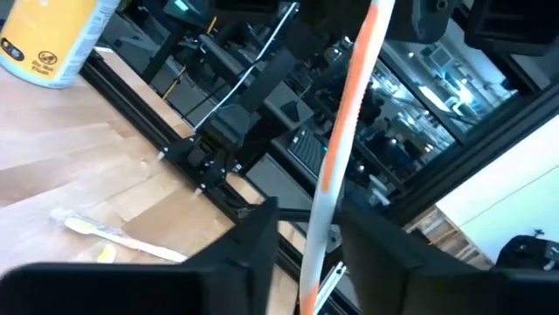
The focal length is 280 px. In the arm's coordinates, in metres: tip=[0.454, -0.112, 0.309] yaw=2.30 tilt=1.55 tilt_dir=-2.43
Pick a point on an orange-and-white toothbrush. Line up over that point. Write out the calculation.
Orange-and-white toothbrush: at (344, 114)
Spot straight below the gripper: (308, 209)
Gap right in the image ≈ -0.016 m, ignoring height (the point only appears right of the landing spot because of the viewpoint)
Gap up in the image ≈ 0.013 m
Image right, in the arm's axes = (cos(yaw), sin(yaw)) = (cos(2.30), sin(2.30)) = (-0.666, 0.746)
Image up, in the arm's axes = (-sin(yaw), cos(yaw)) = (-0.746, -0.666)
Move = gap right × image right + gap up × image up = -0.016 × (-0.666, 0.746) + 0.013 × (-0.746, -0.666) = (0.001, -0.021) m
Target = tip + move = (0.454, -0.112) + (0.001, -0.021) = (0.455, -0.133) m
Length of the move = √(0.001² + (-0.021)²) = 0.021 m
Lined up already (within 0.02 m)? 0.021 ≥ 0.02, so no
